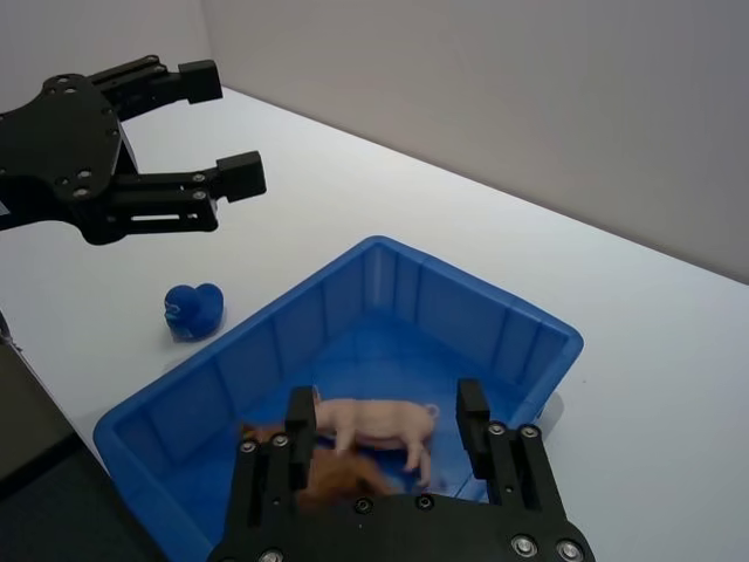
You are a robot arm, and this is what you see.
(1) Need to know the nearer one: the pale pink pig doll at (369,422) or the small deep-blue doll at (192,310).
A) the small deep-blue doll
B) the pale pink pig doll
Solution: B
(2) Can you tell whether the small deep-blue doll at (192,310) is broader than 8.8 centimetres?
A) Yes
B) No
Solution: B
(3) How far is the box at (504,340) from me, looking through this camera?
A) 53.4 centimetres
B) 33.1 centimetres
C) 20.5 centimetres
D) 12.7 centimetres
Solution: B
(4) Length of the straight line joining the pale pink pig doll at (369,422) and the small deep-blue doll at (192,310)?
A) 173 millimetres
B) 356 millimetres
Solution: A
